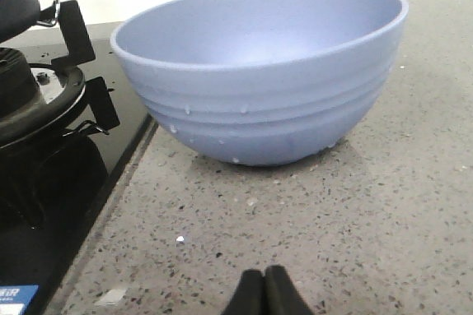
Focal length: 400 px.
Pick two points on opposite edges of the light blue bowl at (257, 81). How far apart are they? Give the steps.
Real size ~ 11.6 cm
Edge pixels: (131, 82), (383, 82)
Size in pixels = 383 - 131 = 252 px
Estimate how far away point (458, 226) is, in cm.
17.6
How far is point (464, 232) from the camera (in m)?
0.17
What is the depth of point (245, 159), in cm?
19.7
